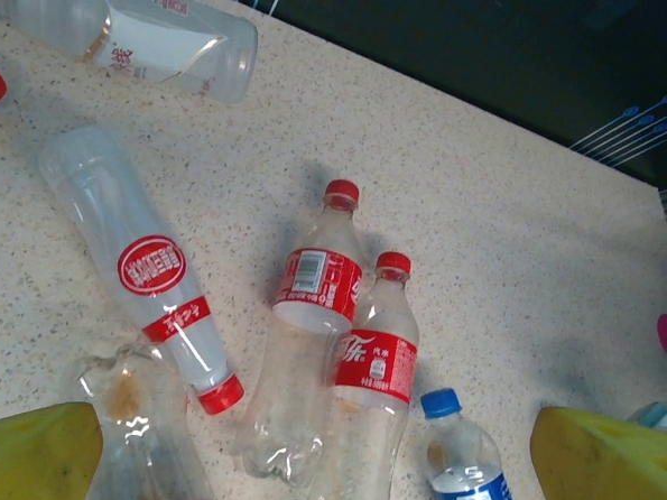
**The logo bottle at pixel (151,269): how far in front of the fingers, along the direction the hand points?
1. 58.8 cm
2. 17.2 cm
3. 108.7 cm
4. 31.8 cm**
2

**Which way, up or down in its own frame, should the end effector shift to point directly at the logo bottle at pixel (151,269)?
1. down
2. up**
1

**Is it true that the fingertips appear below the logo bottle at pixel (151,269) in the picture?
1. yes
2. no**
1

